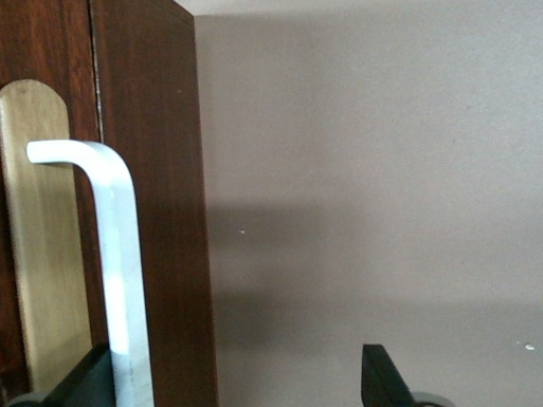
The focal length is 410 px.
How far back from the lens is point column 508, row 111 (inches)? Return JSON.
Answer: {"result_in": 9.2}
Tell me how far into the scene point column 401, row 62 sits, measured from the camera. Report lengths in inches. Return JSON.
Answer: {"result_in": 9.7}
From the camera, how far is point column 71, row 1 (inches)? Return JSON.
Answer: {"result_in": 6.5}
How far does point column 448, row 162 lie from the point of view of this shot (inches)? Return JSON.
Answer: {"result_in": 9.7}
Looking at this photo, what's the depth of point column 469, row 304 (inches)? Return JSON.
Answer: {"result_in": 9.9}
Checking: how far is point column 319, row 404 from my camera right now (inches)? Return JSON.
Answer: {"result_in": 11.3}
